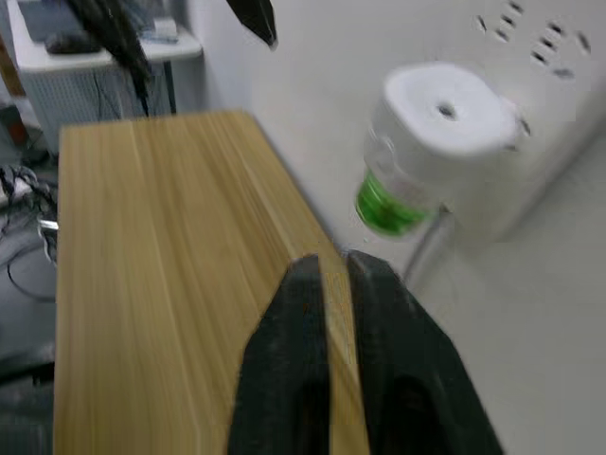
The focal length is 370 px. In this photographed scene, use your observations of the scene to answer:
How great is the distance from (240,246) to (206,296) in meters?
0.077

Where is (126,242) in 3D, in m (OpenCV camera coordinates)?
(-0.206, 0.020, 0.428)

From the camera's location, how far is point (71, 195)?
46.8cm

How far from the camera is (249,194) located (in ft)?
1.697

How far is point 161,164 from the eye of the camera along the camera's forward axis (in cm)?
54.6

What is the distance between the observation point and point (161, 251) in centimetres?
42.5

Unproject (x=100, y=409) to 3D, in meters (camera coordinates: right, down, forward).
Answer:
(-0.167, 0.152, 0.300)

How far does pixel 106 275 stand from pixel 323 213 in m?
0.280

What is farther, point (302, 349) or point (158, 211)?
point (158, 211)

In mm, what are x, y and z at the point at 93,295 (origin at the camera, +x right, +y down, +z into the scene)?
(-215, 72, 374)

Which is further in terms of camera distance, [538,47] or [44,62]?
[44,62]

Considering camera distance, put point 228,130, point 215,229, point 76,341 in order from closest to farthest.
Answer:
point 76,341 → point 215,229 → point 228,130

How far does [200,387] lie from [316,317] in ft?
0.974

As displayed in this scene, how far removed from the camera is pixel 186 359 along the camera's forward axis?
13.34 inches

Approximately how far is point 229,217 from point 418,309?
16.66 inches

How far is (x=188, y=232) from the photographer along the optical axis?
0.450 metres

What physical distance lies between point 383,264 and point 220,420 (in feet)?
0.925

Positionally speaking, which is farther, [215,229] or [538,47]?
[215,229]

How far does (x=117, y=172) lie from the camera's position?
51.8 centimetres

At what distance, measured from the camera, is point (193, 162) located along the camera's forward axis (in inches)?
22.01

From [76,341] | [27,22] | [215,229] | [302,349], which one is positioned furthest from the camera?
[27,22]

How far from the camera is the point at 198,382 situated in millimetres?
326

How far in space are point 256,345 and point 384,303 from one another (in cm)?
2.6
